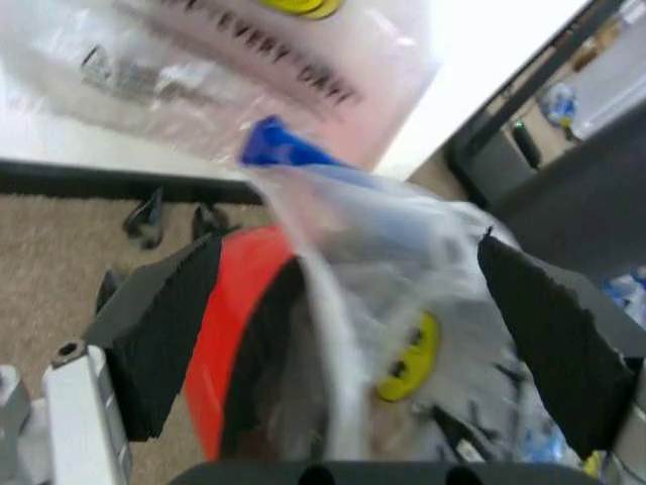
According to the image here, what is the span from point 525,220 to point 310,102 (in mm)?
556

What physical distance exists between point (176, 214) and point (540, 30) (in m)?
0.611

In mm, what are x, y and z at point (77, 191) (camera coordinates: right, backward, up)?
(-327, -439, 53)

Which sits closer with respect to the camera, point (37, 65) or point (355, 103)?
point (37, 65)

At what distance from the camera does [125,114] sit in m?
0.299

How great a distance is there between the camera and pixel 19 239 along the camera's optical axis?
39.8 centimetres

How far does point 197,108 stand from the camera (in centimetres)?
31.8

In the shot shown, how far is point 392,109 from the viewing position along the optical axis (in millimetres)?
339

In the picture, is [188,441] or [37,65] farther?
[188,441]

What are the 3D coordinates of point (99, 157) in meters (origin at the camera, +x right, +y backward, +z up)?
(-0.281, -0.416, 0.083)

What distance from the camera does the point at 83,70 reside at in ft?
0.871

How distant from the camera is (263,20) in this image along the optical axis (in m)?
0.286

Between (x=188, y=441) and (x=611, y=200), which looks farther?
(x=611, y=200)

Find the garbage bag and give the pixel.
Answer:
(404, 294)

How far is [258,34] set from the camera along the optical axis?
0.960ft

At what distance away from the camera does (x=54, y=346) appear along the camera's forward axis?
38.3 cm

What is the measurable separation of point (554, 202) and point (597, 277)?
132mm

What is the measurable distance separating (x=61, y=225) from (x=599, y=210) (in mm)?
866
